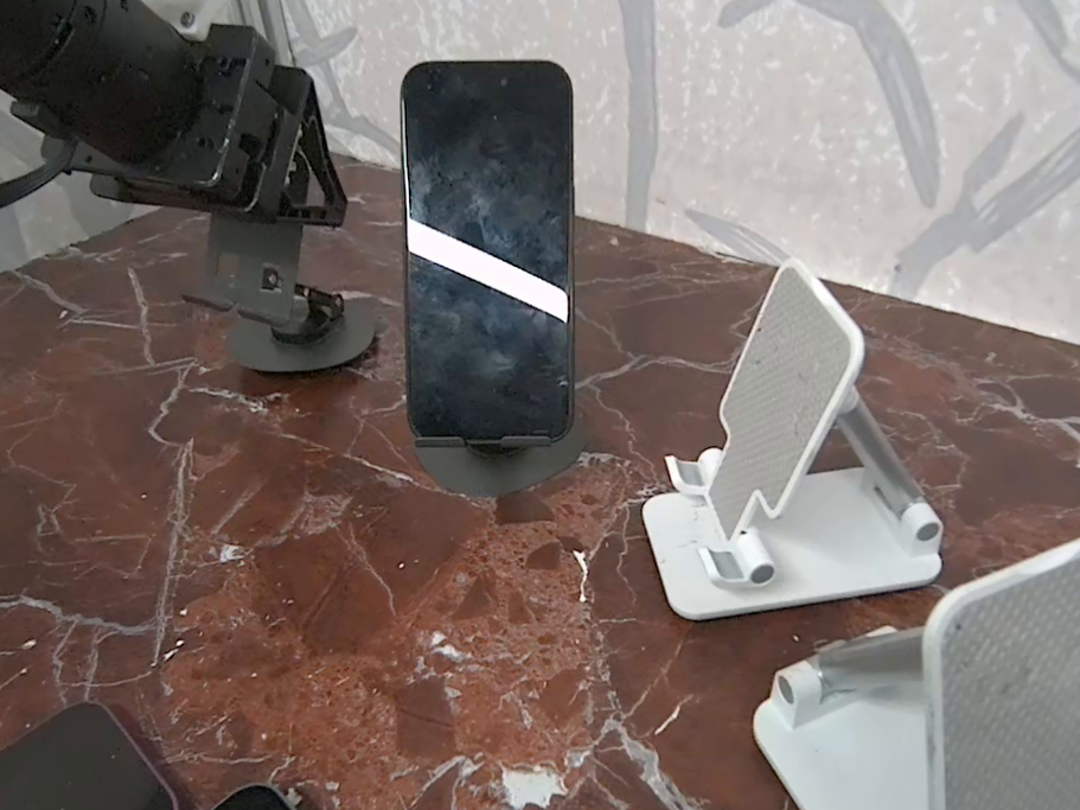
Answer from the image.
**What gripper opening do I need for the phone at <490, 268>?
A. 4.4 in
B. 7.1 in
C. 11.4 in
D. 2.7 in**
D. 2.7 in

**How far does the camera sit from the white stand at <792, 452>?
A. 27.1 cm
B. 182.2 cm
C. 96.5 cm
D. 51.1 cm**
A. 27.1 cm

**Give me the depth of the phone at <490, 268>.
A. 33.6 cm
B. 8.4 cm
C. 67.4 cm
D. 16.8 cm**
A. 33.6 cm

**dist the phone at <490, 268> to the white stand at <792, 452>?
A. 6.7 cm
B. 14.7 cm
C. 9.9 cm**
B. 14.7 cm

